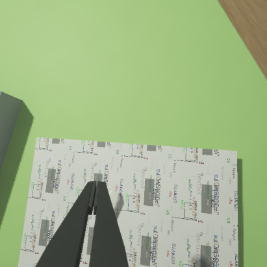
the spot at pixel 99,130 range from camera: 267 mm
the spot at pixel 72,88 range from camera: 279 mm
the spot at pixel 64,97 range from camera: 279 mm
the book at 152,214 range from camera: 235 mm
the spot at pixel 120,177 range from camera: 244 mm
